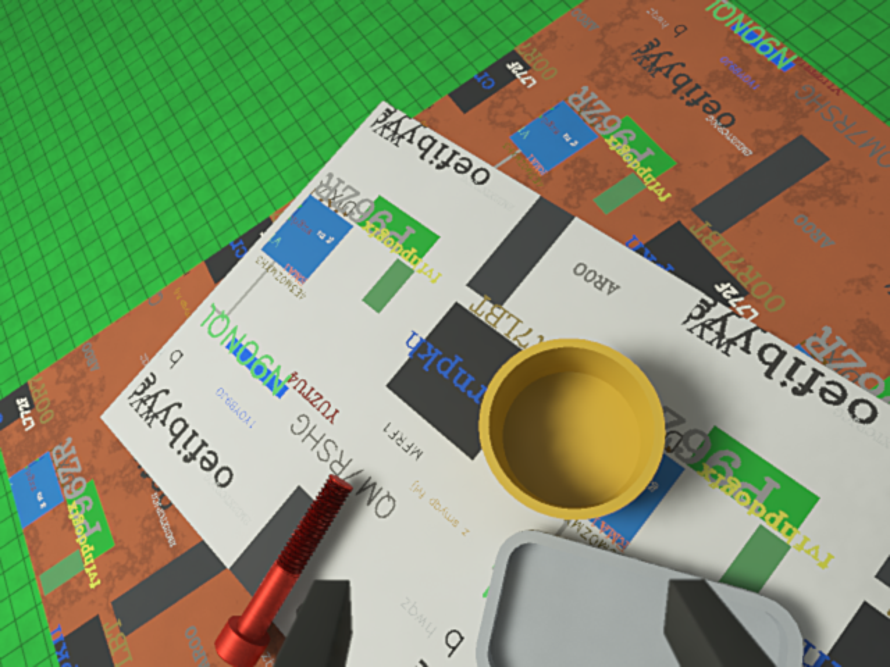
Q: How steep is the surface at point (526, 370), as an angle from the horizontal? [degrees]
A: 89 deg
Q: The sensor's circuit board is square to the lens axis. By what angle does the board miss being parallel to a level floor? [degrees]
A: 22 deg
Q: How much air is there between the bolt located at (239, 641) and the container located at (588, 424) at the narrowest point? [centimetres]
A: 7.9 cm
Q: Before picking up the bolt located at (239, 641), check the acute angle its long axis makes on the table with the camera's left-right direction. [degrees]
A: 58 deg
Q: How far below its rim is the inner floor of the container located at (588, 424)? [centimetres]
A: 4.5 cm
